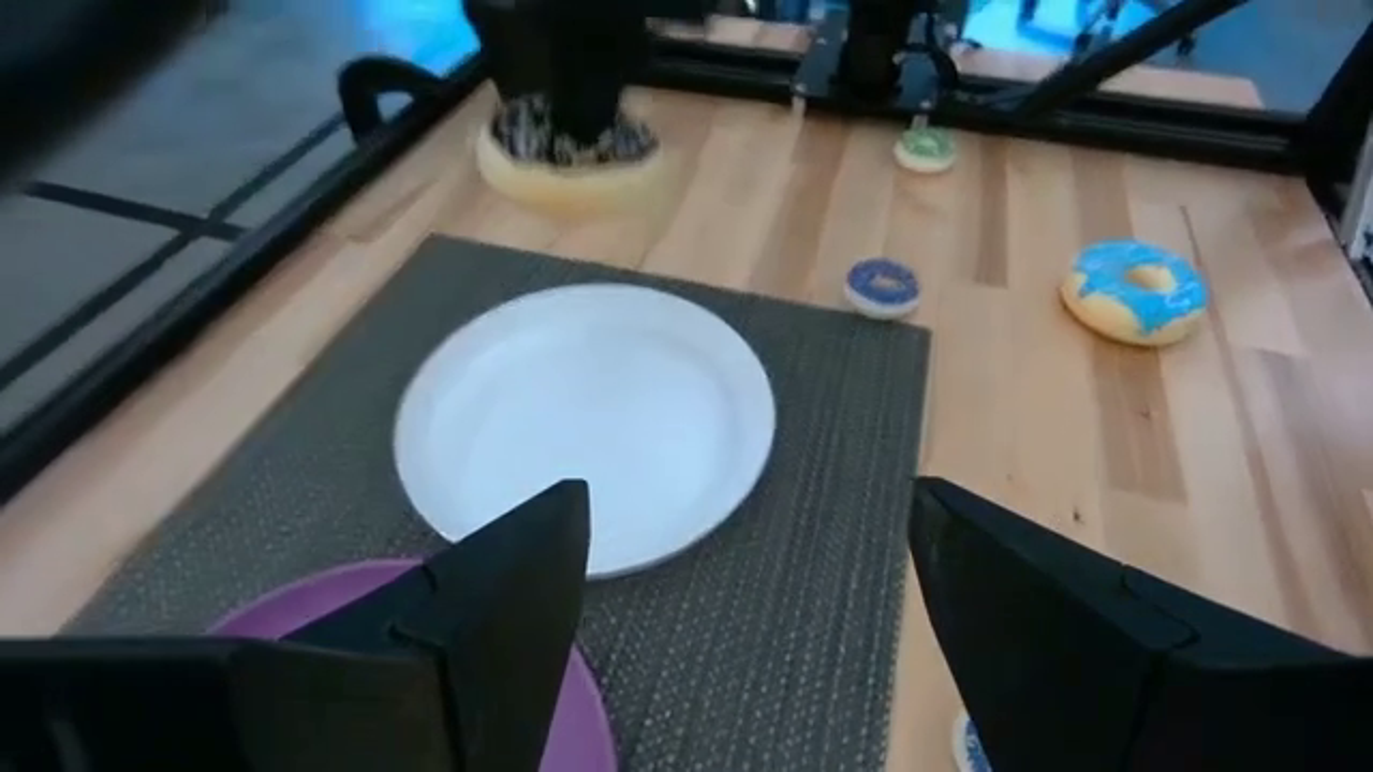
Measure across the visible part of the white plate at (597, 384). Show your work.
True span ≈ 19.5 cm
Edges: (414, 379), (763, 469)
Span in pixels = √((763 − 414)² + (469 − 379)²) = 360 px
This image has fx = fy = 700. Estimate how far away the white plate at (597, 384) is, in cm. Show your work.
Distance = focal length × true span ÷ span in pixels = 700 × 19.5 ÷ 360 = 37.9 cm
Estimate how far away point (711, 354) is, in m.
0.407
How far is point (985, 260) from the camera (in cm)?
49.4
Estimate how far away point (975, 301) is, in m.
0.462
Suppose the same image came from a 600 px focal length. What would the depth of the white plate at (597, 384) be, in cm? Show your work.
Distance = focal length × true span ÷ span in pixels = 600 × 19.5 ÷ 360 = 32.5 cm
